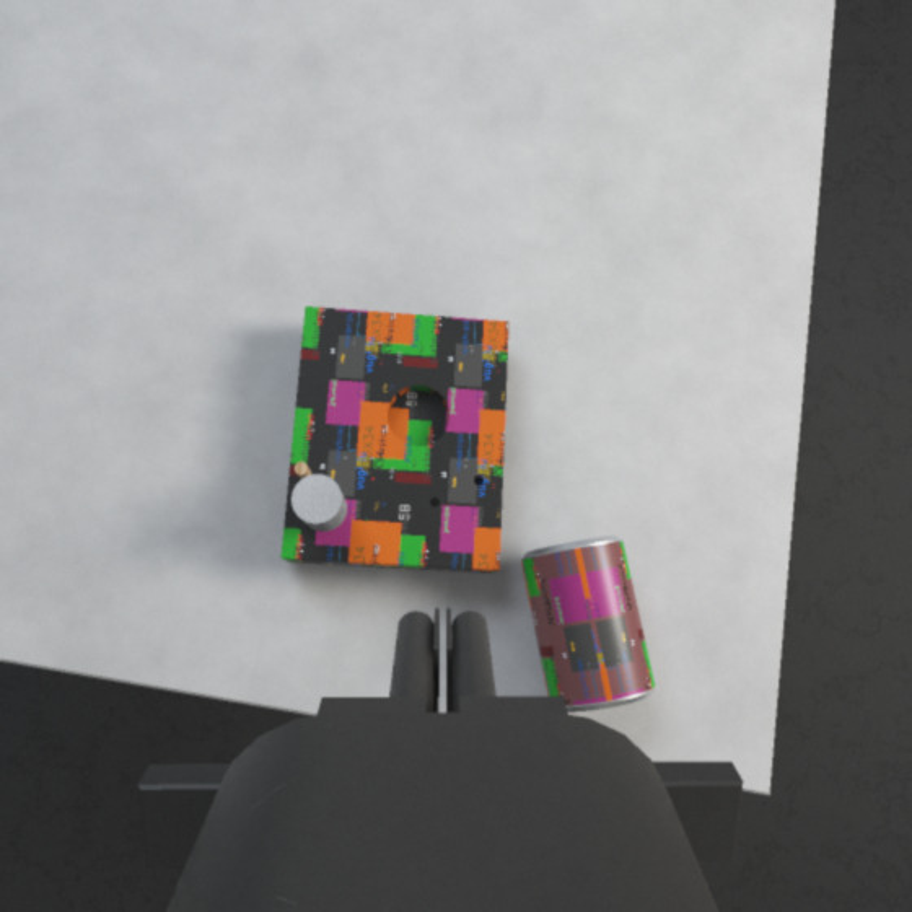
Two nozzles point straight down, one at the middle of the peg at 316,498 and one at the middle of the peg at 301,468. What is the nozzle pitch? 2.9 cm.
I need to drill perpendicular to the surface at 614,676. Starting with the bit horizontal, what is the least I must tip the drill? 86°.
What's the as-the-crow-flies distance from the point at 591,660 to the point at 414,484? 17.0 cm.
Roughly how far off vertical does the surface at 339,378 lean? 90°.
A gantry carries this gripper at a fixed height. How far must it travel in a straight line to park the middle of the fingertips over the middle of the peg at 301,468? 13.1 cm.
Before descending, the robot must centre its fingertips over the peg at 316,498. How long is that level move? 10.2 cm.
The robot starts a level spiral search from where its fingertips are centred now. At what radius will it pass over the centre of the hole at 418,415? 14.9 cm.
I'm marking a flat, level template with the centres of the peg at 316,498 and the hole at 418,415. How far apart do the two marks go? 9.5 cm.
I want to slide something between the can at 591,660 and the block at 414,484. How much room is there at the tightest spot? 1.6 cm.
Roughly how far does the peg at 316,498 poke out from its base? 4.9 cm.
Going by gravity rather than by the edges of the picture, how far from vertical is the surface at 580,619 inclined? 71°.
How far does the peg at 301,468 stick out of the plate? 2.1 cm.
